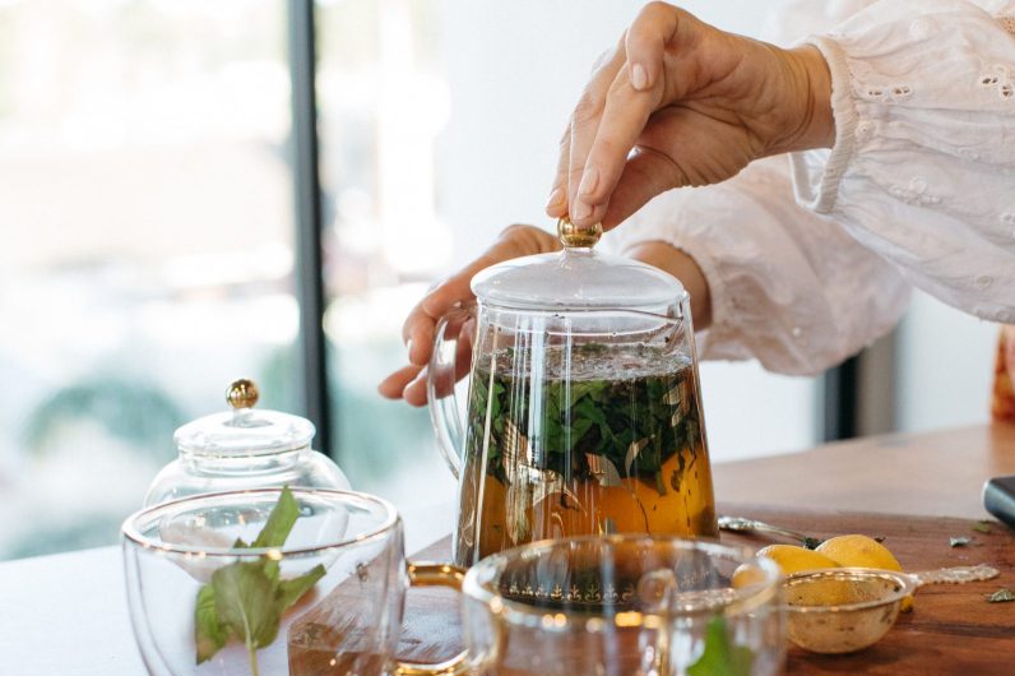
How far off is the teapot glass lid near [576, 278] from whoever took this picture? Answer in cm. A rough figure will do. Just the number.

93

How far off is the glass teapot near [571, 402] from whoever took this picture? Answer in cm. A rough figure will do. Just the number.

90

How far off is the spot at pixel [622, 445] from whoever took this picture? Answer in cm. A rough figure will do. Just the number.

90

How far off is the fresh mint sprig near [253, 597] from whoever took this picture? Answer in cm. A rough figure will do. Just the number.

77

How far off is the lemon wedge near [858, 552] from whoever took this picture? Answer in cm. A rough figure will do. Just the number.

97

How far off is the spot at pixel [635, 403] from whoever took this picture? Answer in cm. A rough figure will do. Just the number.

91

